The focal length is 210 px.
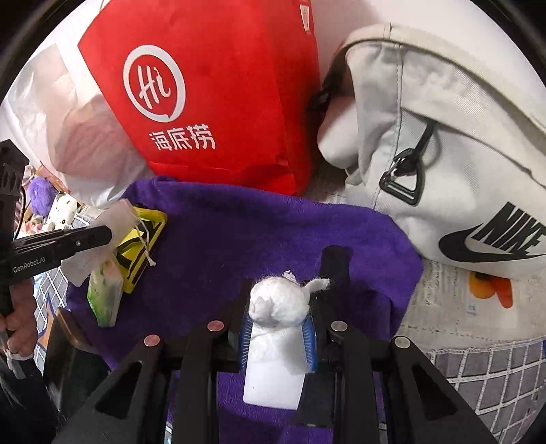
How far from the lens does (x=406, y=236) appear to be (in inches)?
5.61

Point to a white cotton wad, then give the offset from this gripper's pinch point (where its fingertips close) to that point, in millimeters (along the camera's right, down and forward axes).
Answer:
(278, 304), offset (-1, -5, -40)

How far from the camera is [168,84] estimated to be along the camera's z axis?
0.403 ft

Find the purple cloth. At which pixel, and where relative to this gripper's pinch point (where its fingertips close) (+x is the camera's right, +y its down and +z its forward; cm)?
(239, 232), offset (-3.9, -3.6, 7.7)

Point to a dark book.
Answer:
[72, 359]

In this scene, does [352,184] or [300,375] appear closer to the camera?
[300,375]

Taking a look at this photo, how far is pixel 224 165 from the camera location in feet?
0.62

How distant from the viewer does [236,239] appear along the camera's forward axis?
0.20 meters

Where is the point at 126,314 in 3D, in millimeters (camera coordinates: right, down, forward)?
(-164, 89, 172)

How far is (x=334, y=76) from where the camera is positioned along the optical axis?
0.494ft

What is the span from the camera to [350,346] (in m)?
0.06

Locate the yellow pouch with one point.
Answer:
(146, 235)

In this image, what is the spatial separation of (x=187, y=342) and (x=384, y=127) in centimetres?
16.8

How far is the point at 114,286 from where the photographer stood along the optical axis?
0.15 metres

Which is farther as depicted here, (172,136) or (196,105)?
(172,136)

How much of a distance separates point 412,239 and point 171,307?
0.22 m

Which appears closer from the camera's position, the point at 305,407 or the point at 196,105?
the point at 305,407

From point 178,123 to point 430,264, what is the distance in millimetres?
272

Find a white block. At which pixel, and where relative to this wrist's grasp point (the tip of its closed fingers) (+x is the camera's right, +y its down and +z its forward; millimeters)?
[273, 376], offset (-4, 53, -20)

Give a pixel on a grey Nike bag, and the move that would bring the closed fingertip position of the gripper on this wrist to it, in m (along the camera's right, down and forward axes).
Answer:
(444, 154), offset (0.107, -0.087, -0.032)

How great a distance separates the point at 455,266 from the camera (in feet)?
0.47

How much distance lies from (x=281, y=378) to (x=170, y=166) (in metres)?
0.25

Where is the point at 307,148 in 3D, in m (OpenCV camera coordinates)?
(0.028, -0.079, 0.187)
